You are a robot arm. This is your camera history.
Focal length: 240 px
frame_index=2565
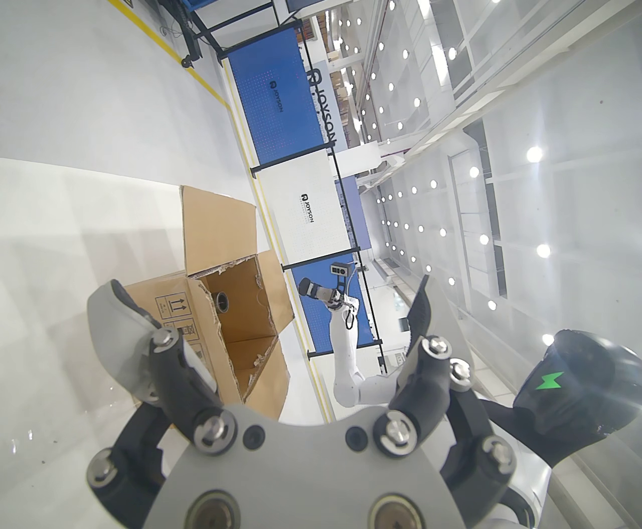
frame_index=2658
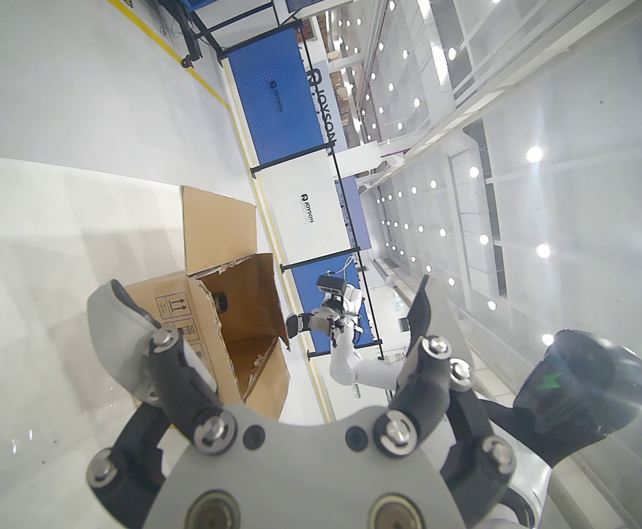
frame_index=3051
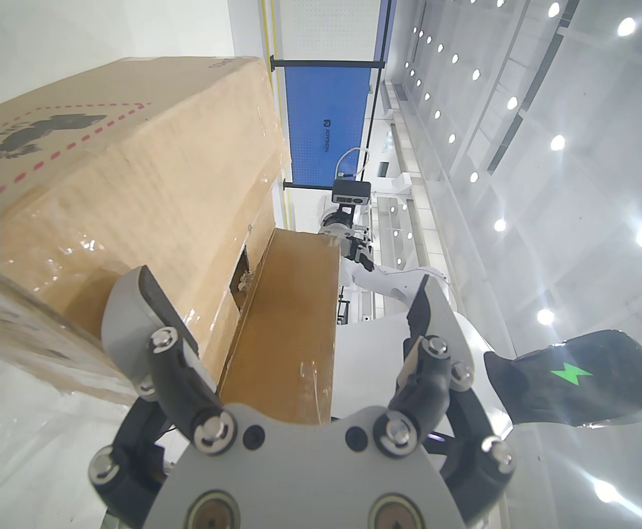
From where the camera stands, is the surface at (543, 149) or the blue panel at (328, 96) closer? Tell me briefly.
Looks like the blue panel at (328, 96).

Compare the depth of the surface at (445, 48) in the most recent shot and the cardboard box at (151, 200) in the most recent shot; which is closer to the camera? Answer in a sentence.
The cardboard box at (151, 200) in the most recent shot is closest.

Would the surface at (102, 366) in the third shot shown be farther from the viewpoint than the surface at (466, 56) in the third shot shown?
no

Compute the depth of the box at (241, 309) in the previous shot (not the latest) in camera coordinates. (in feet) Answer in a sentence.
It's about 2.1 ft away.

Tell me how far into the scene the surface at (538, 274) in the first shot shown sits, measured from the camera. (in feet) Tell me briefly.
Depth: 12.8 ft.

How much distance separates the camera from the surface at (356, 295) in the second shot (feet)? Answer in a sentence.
Its depth is about 2.3 ft.

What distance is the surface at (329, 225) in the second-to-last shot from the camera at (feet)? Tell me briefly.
10.4 ft from the camera.

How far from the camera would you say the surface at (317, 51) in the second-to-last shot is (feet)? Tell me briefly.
Around 12.5 ft.

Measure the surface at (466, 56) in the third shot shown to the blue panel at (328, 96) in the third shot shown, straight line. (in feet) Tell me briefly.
15.5 ft

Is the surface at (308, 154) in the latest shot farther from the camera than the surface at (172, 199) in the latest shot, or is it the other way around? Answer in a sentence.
The surface at (308, 154) in the latest shot sits farther back.

